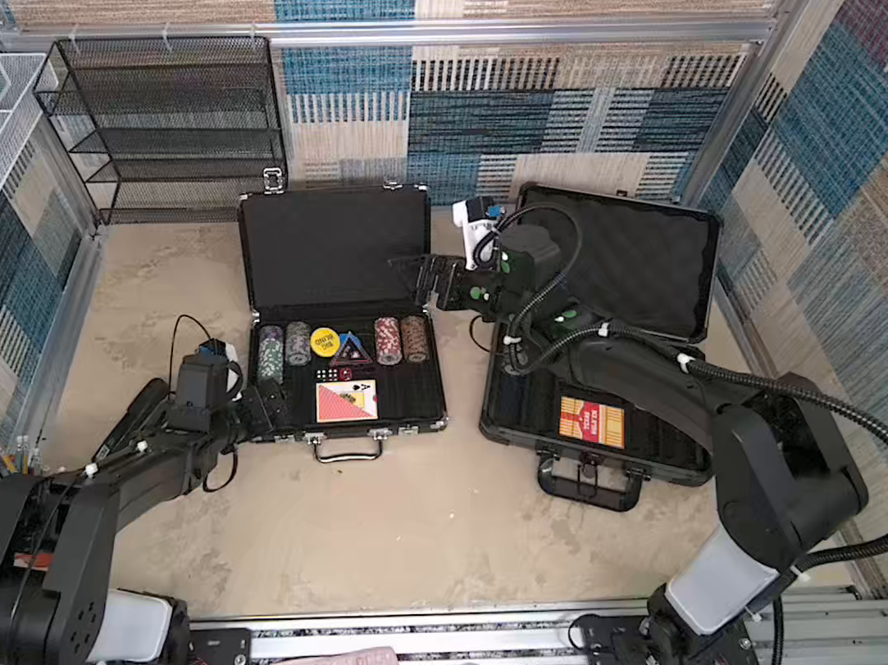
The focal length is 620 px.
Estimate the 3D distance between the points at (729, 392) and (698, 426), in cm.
3.8
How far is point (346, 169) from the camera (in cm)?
120.0
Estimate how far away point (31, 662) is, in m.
0.422
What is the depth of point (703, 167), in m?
1.171
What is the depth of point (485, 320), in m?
0.778
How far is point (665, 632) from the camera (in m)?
0.659
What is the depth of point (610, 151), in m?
1.175
